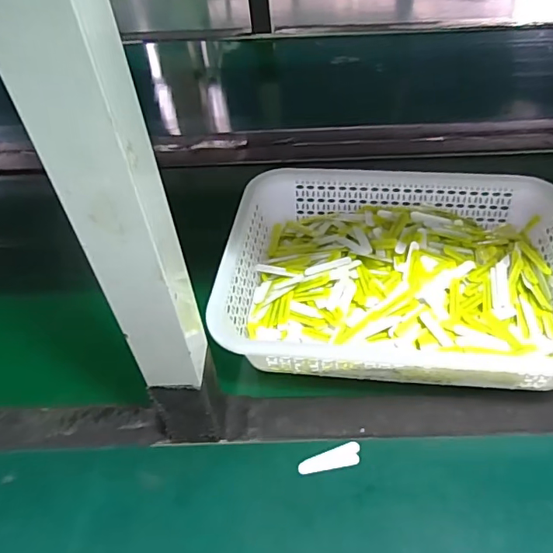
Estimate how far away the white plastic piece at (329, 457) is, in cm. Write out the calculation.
Opposite edges: (297, 467), (359, 451)
Actual span ≈ 5.5 cm
Apparent span = sqrt((359 - 297)^2 + (467 - 451)^2) = 64 px
Focal length ≈ 500 px
Depth = focal length * actual span / apparent span = 500 * 5.5 / 64 = 43.0 cm
